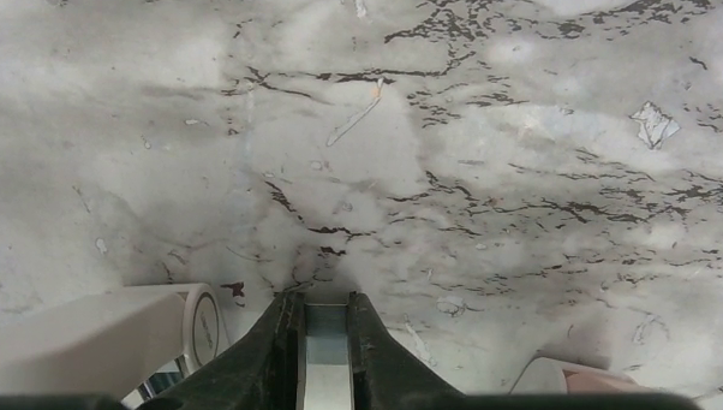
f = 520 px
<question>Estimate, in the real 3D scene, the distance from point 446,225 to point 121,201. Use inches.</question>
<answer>approx. 3 inches</answer>
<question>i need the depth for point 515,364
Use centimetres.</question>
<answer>approx. 16 centimetres</answer>
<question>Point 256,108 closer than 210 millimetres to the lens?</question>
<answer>yes</answer>
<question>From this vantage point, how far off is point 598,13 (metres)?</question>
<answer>approx. 0.11 metres</answer>
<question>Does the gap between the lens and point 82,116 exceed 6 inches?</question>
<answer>no</answer>
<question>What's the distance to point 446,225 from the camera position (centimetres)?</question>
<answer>approx. 14 centimetres</answer>
